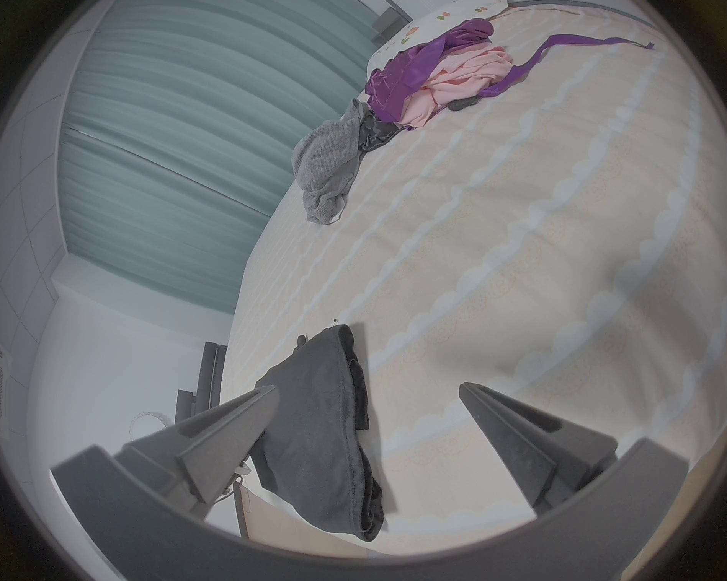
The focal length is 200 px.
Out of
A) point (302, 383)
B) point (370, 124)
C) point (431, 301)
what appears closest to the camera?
point (431, 301)

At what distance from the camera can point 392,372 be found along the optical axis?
0.171 m

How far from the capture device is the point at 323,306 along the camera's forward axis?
0.976 feet

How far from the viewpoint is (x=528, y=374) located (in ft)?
0.305

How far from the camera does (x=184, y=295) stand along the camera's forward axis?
6.368 feet

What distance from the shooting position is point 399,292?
0.196 metres

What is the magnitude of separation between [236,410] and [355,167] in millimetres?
446

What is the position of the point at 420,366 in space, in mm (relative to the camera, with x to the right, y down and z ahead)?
(47, 62, 153)

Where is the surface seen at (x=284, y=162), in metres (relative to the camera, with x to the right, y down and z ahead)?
(-0.590, -0.949, 1.264)

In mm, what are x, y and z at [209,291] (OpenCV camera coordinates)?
(-1839, 8, 2005)

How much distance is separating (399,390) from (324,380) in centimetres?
8.7

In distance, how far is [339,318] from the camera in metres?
0.258

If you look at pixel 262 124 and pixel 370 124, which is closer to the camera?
pixel 370 124

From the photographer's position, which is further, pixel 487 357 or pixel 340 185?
pixel 340 185

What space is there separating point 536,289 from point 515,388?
0.209 ft

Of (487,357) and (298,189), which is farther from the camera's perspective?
(298,189)

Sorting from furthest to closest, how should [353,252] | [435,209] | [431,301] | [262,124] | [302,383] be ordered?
[262,124] > [353,252] > [302,383] > [435,209] > [431,301]

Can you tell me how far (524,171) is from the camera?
0.407 feet

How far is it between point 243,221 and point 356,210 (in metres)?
1.655

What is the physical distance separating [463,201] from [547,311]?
0.122 m

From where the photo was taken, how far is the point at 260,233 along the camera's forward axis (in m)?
1.653

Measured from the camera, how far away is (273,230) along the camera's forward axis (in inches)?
36.45

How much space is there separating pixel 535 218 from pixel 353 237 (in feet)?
0.767
